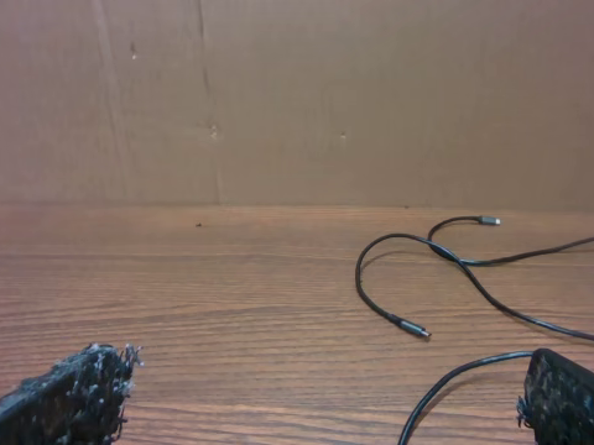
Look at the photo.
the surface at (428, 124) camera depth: 22.3 inches
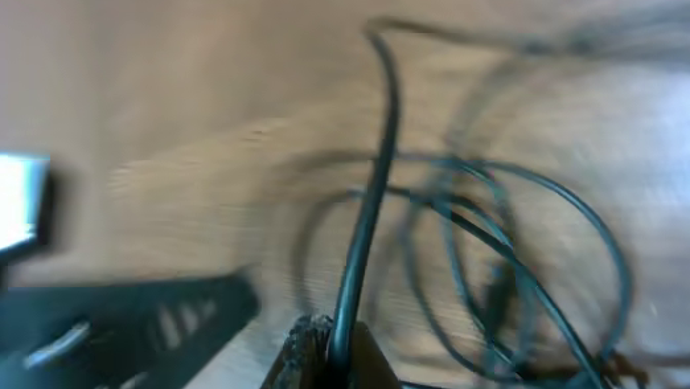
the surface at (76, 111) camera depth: 29.0 inches
